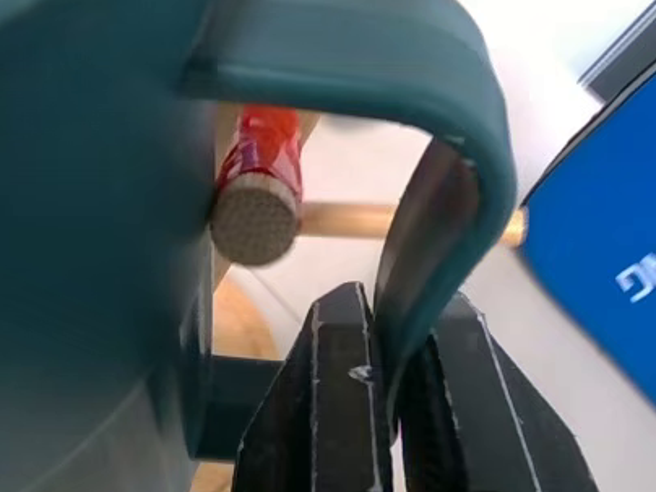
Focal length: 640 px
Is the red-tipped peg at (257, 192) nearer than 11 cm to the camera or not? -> Yep.
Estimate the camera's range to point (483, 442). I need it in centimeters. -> 6.3
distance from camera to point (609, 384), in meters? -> 0.351
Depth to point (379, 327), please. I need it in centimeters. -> 7.8
